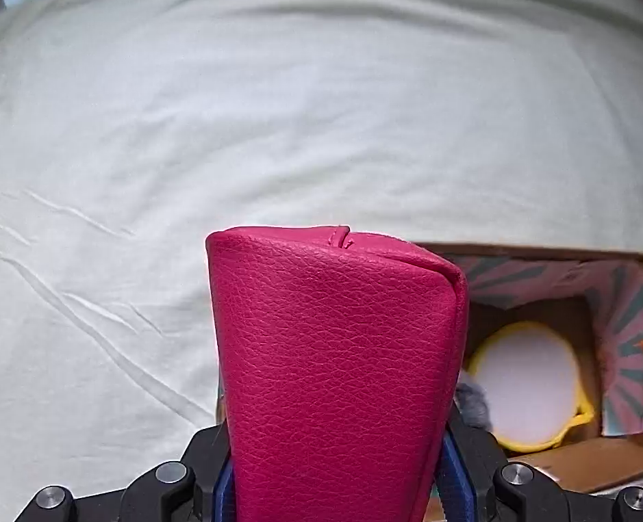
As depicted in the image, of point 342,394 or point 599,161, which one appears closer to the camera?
point 342,394

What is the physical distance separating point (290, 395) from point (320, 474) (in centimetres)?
1.7

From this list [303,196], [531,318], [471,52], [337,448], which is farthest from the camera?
[471,52]

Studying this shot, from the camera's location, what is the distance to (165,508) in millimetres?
65

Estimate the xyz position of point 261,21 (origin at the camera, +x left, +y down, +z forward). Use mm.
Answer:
(76, -295, 455)

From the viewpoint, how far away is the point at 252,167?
380 millimetres

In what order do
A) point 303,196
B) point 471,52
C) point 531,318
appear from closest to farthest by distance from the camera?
point 531,318
point 303,196
point 471,52

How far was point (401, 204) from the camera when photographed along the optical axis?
0.37 meters

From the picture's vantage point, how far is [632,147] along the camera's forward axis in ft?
1.32

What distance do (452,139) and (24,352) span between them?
0.46 metres

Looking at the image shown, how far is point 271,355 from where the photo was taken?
79mm

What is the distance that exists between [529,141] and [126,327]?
0.43 meters

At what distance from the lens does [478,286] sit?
0.979ft

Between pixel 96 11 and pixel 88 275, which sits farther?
pixel 96 11

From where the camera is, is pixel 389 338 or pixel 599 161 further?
pixel 599 161

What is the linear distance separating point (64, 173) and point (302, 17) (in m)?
0.33

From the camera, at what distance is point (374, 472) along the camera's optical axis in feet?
0.24

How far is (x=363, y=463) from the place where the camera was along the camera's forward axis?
0.244 ft

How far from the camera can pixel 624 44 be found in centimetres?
47.2

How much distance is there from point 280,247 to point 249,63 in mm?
418

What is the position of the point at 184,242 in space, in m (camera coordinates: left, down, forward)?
(0.118, -0.017, 0.350)

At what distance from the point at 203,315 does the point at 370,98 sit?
27.0cm

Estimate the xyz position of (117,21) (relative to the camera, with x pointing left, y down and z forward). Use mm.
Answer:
(289, -341, 473)
